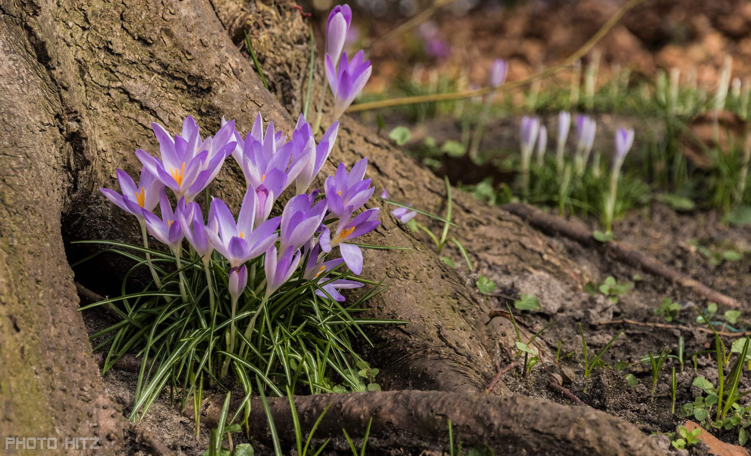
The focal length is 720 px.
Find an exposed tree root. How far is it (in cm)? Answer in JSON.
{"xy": [615, 250], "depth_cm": 59.5}
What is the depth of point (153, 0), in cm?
40.6
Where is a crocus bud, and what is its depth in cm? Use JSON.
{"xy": [337, 30], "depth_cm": 38.8}
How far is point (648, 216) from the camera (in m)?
0.738
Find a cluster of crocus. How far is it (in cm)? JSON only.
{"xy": [254, 208], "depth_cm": 32.1}
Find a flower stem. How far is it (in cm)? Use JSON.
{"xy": [231, 339], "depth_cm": 34.8}
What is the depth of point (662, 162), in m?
0.793
